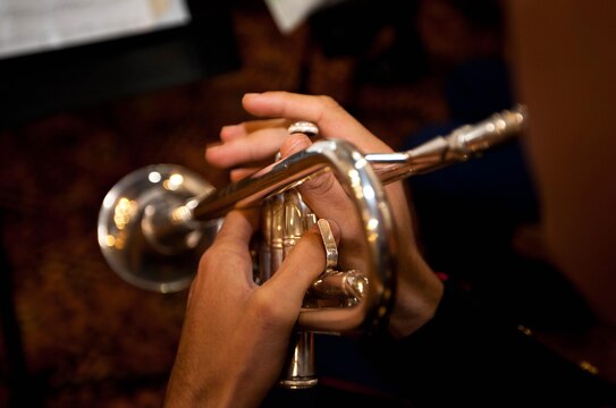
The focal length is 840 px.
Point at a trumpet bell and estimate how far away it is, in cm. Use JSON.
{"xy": [153, 227], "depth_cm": 78.0}
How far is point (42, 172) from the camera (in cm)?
85.1
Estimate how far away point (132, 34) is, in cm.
68.1
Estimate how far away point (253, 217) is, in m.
0.524
